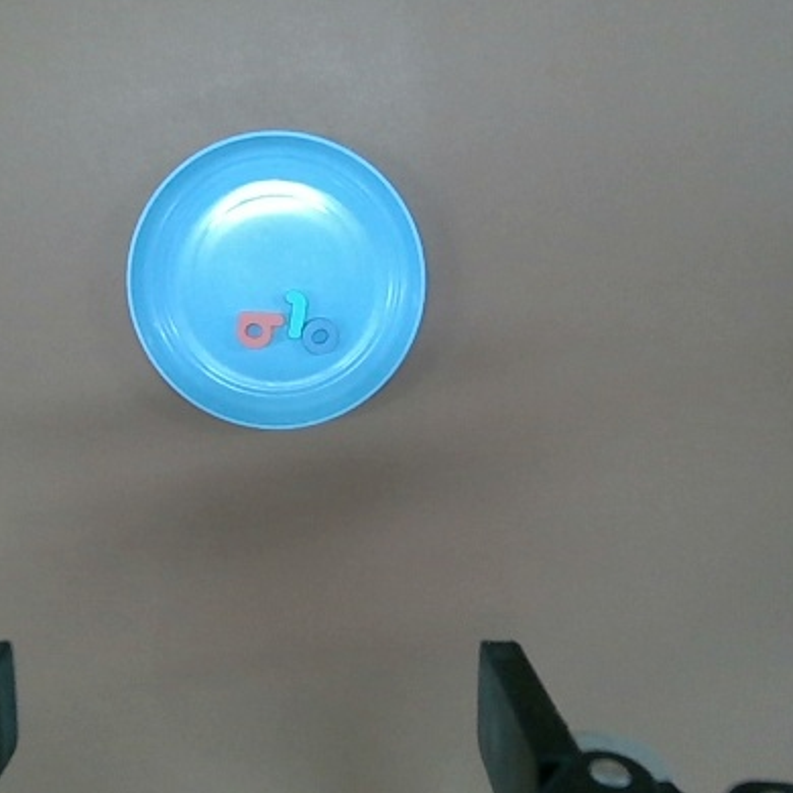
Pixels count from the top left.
The blue plate located at (277,255) is at a depth of 0.54 meters.
In the wrist camera image, the vertical offset of the blue plate located at (277,255) from the gripper's pointing line is 0.10 meters up.
